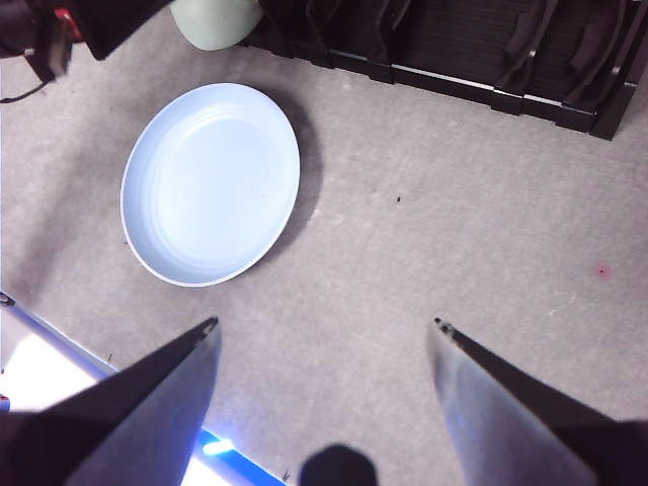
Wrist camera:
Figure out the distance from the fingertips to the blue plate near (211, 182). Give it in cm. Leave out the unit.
36.0

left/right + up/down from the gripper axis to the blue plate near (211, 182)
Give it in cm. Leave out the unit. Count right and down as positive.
(-12.1, 3.9)

